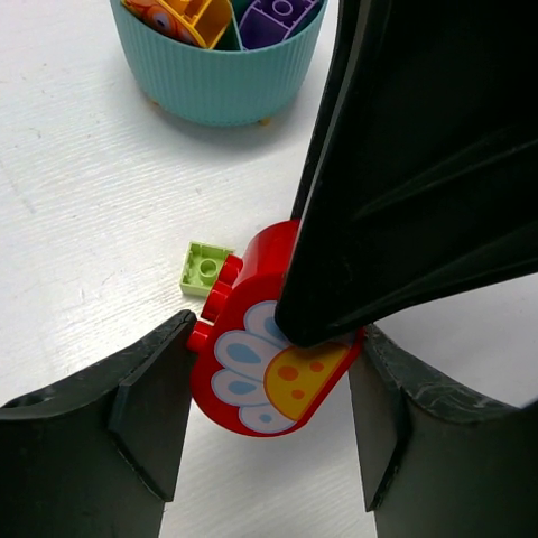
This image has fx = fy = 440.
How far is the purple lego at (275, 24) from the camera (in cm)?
28.9
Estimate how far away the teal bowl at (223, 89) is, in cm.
31.4
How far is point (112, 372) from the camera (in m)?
0.091
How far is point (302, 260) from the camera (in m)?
0.098
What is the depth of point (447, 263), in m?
0.094
